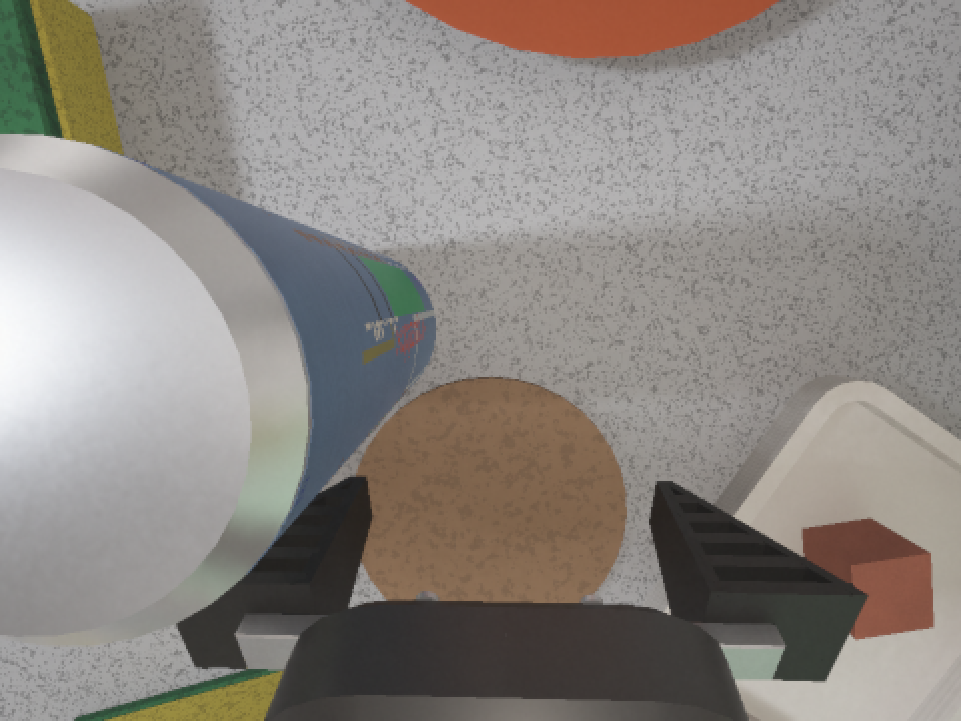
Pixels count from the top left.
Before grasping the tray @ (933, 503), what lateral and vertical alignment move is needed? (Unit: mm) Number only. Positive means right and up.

[160, -25]

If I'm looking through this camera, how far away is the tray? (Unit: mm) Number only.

192

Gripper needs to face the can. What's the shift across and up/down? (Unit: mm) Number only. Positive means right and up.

[-38, 87]

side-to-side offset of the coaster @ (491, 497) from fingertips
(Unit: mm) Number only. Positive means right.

-7

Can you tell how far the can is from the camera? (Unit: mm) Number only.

48

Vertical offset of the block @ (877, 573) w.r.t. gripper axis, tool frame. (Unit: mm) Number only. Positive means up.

-27

